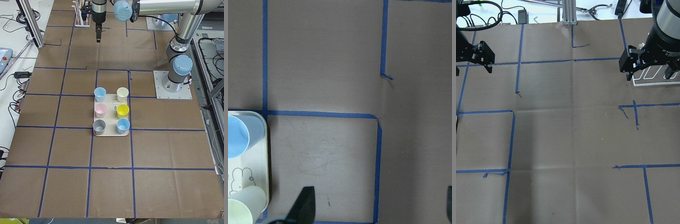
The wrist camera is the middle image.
Q1. Could you estimate how far the blue cup at (232, 136) is from the fingertips of the gripper? Round it.
A1. 39 cm

Q2. Could you estimate how far the pale cup at (237, 212) is from the fingertips of the gripper? Round it.
A2. 43 cm

